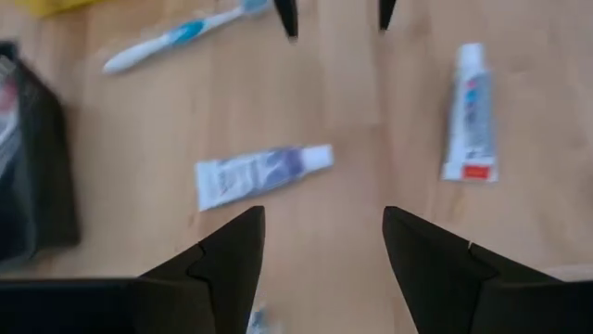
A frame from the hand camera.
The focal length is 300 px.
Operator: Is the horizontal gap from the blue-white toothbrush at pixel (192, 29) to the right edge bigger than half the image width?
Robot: yes
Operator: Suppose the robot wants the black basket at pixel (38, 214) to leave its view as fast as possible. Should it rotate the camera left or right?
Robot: right
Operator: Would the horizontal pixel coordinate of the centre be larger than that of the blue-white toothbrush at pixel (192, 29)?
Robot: yes
